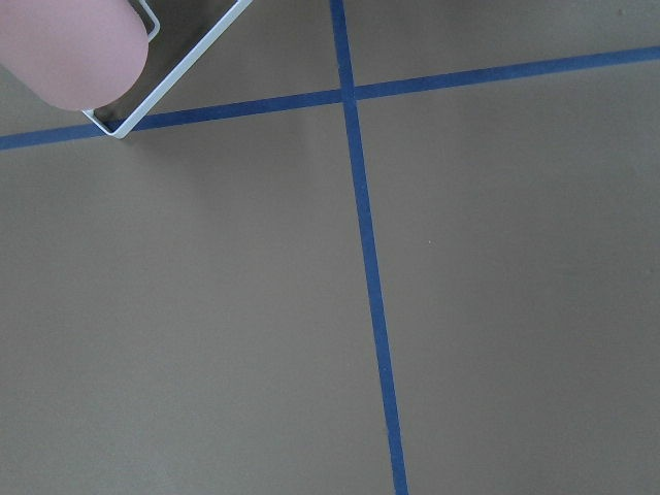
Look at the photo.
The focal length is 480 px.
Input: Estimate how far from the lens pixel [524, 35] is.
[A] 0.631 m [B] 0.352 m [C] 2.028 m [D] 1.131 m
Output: [B]
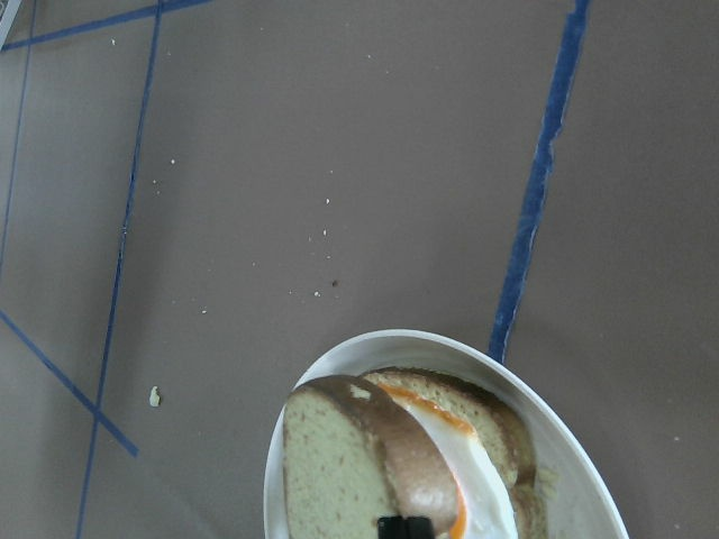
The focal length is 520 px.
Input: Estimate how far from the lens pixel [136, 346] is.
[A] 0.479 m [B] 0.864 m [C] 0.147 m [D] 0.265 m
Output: [A]
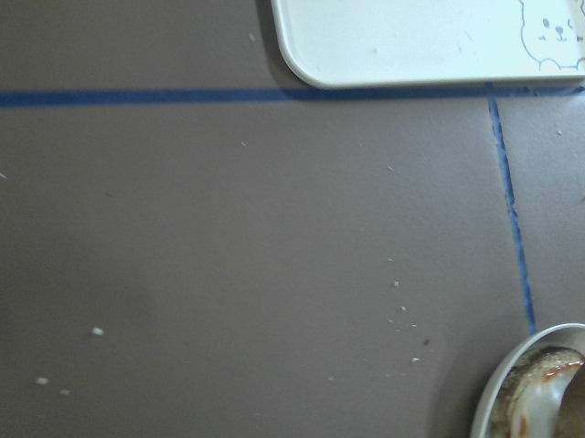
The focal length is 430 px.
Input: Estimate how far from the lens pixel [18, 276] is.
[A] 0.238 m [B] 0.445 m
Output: [A]
